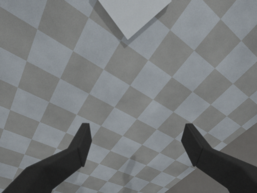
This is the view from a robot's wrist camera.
true distance the spot at <1, 158> to the spot at <220, 56>: 34.3 cm
the spot at <81, 185> observed depth: 25.0 cm
range the spot at <118, 84> to the spot at <81, 185>: 21.9 cm
depth reading for the spot at <43, 6>: 12.2 cm
which nearer the spot at <62, 97> or the spot at <26, 151>: the spot at <62, 97>
the spot at <1, 158> z-depth: 20.7 cm
the spot at <220, 56> camera distance: 15.3 cm
